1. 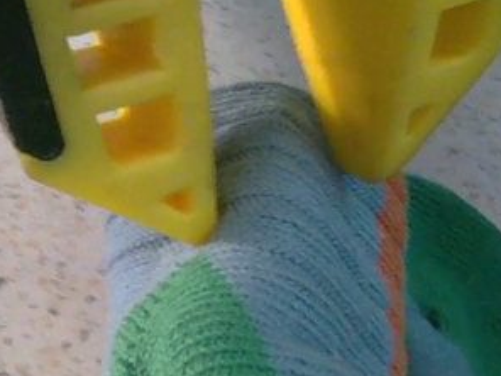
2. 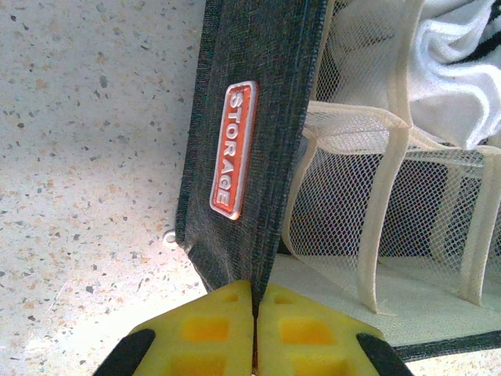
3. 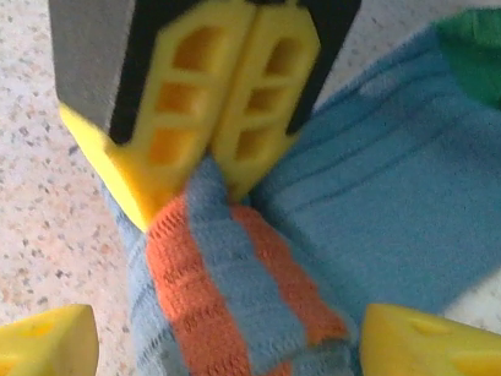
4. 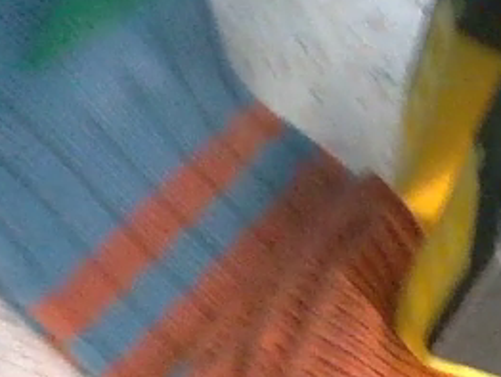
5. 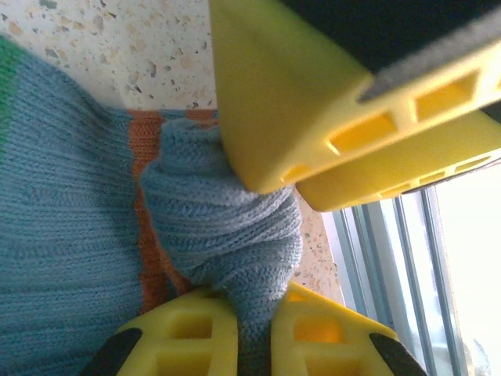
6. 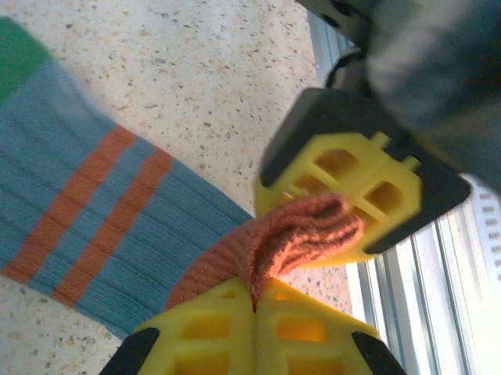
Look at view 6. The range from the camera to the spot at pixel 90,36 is 14.8 cm.
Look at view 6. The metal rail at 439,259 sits 22.0 cm from the camera.
